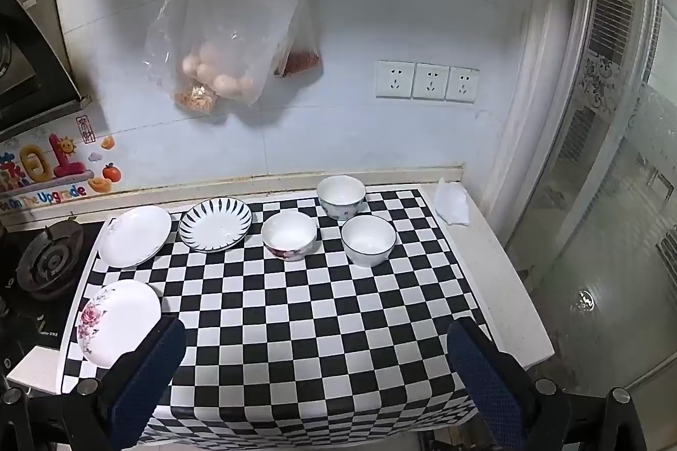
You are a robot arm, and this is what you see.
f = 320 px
Say whether the plate seen at (217, 223) appears up or down from the checkered cloth seen at (317, 350) in the image.
=> Up.
in the frame, does the plate seen at (217, 223) sit left or right of the white bowl seen at (368, 237)?
=> Left.
which way does the white bowl seen at (368, 237) move in the image to get to the checkered cloth seen at (317, 350), up or down?
=> Down.
Would the plate seen at (217, 223) be narrow enough for fingers opened to 0.08 m?
=> No.
